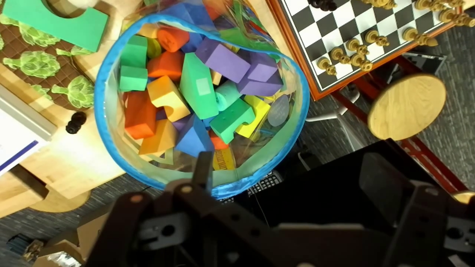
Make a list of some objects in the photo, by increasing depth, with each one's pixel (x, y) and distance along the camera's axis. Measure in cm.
- purple foam block: [215, 56], 38.5 cm
- green foam block: [132, 78], 38.7 cm
- orange foam block: [171, 39], 39.4 cm
- green foam block: [134, 54], 40.9 cm
- orange foam block: [170, 64], 41.4 cm
- purple foam block: [263, 66], 41.7 cm
- yellow foam block: [162, 91], 41.8 cm
- green foam block: [196, 86], 42.1 cm
- orange foam block: [140, 113], 43.8 cm
- purple foam block: [246, 86], 44.8 cm
- yellow foam block: [164, 138], 45.5 cm
- green foam block: [224, 125], 47.3 cm
- yellow foam block: [260, 108], 49.8 cm
- green foam block: [85, 31], 49.9 cm
- yellow foam block: [223, 159], 52.4 cm
- artichoke print placemat: [44, 61], 54.5 cm
- chess board: [316, 32], 58.6 cm
- black chess piece: [78, 119], 61.5 cm
- gold chess piece: [324, 63], 61.9 cm
- round wooden stool: [410, 104], 113.9 cm

